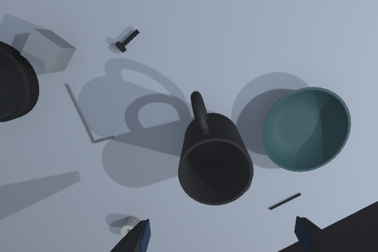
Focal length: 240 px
Question: Is the cube still farther away than 6.2 cm along the line the tool tip is pointing? Reply YES or NO.
Answer: YES

Question: Is the gear still farther away than 6 cm along the line the tool tip is pointing? Reply YES or NO.
Answer: YES

Question: Identify whether the end effector should move up or down in the wrist image to point at the cube.
Answer: up

Question: Estimate how far the cube sits to the left or right of the gripper tips. [centimetres] Leave out the unit. Positive means right.
Answer: -16.6

Question: Sideways distance, fingertips to the gear in centimetres? Leave out the unit. Positive means right.
Answer: -11.4

